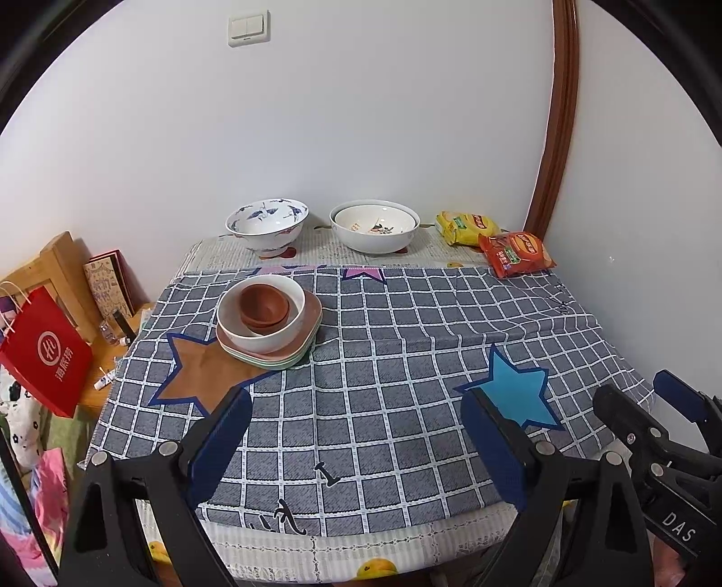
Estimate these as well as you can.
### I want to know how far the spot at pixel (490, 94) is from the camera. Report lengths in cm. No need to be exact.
about 48 cm

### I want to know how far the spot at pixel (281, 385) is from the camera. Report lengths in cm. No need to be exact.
about 35 cm

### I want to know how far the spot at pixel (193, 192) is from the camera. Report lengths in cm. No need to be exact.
about 55 cm

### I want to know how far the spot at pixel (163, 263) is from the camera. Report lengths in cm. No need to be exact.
about 65 cm

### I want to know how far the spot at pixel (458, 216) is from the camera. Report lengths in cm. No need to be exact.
about 62 cm

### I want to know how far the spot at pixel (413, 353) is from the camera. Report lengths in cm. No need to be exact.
about 38 cm

